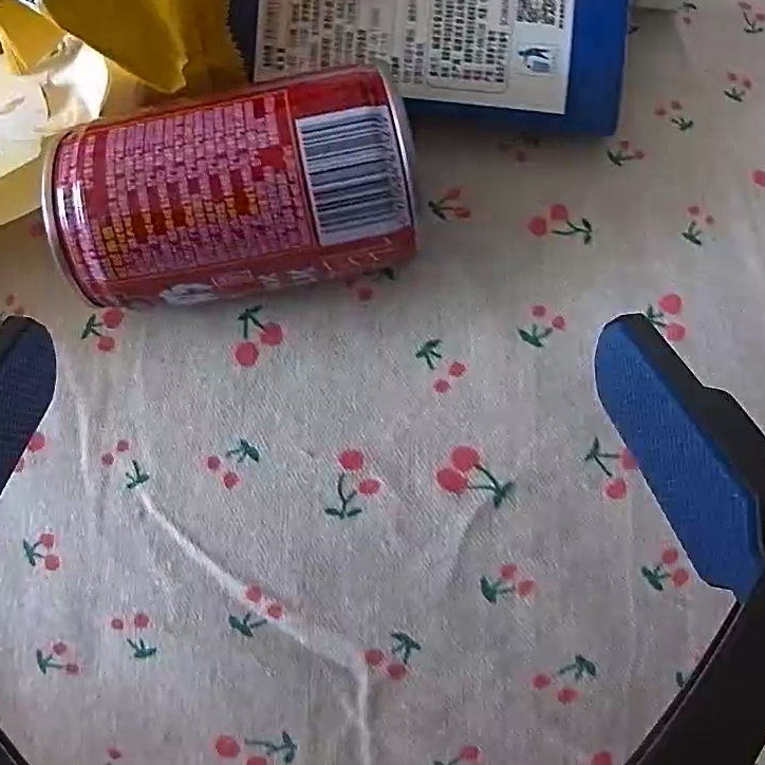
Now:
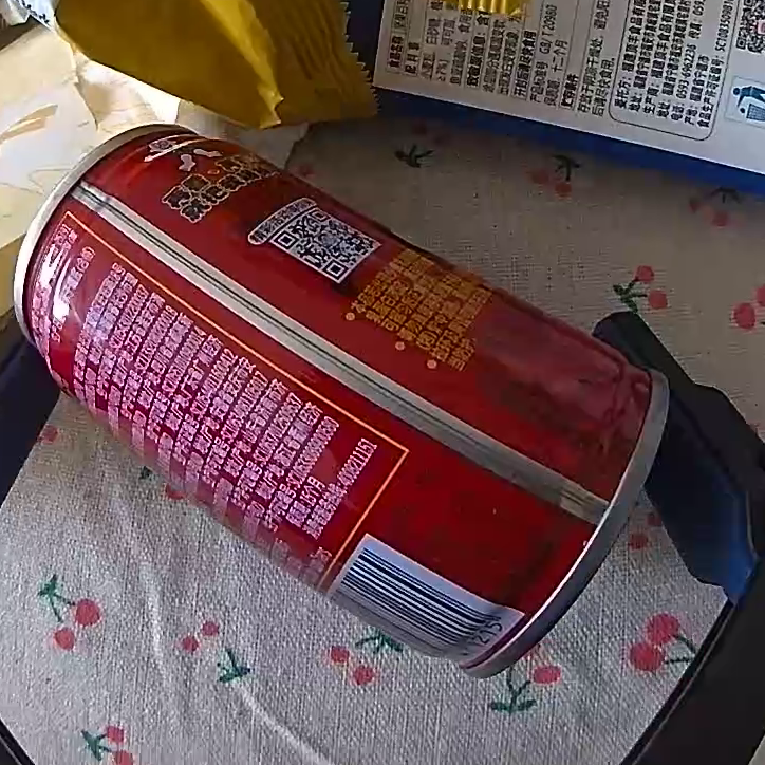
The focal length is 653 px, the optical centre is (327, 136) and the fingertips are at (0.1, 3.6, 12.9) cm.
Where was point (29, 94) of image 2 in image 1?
[8, 89]
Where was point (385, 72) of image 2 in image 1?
[261, 70]
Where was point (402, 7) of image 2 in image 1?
[271, 21]
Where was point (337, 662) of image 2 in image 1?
[211, 469]
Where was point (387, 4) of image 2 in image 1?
[260, 15]
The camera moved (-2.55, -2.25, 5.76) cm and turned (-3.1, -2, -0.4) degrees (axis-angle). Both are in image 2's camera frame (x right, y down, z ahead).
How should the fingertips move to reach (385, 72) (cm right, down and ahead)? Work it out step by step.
Match in image 1: (261, 70)
Lens distortion: small
Corrected for the turn = (261, 70) rotated by (3.1, 2, 0.4) degrees = (284, 34)
Parallax in x = 284 - 385 = -101 px
Pixels from centre = 284 - 327 = -43 px
Depth = (focal length × move right - pixels from centre × move ahead) / parallax = (653 × (-2.55) - (-43) × 5.76) / (-101) = (-1665.15 - (-247.68)) / (-101) = -1417.47 / (-101) = 14.0 cm
Right of the camera = (x - centre x) × depth / focal length = (385 - 327) × 14.0 / 653 = 1.2 cm
Down from the camera = (y - centre y) × depth / focal length = (72 - 136) × 14.0 / 653 = -1.4 cm
From the fingertips = (right, down, depth) - fingertips = (1.2, -1.4, 14.0) - (0.1, 3.6, 12.9) = (1.1, -5.0, 1.1) cm
Would the fingertips close on that exact spot? no
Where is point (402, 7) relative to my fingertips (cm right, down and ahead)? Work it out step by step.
Match in image 1: (271, 21)
Lens distortion: small
Corrected for the turn = (271, 21) rotated by (3.1, 2, 0.4) degrees = (294, -16)
Parallax in x = 294 - 402 = -108 px
Pixels from centre = 294 - 327 = -33 px
Depth = (focal length × move right - pixels from centre × move ahead) / parallax = (653 × (-2.55) - (-33) × 5.76) / (-108) = (-1665.15 - (-190.08)) / (-108) = -1475.07 / (-108) = 13.7 cm
Right of the camera = (x - centre x) × depth / focal length = (402 - 327) × 13.7 / 653 = 1.6 cm
Down from the camera = (y - centre y) × depth / focal length = (7 - 136) × 13.7 / 653 = -2.7 cm
From the fingertips = (right, down, depth) - fingertips = (1.6, -2.7, 13.7) - (0.1, 3.6, 12.9) = (1.5, -6.3, 0.8) cm
Would the fingertips close on that exact spot? no
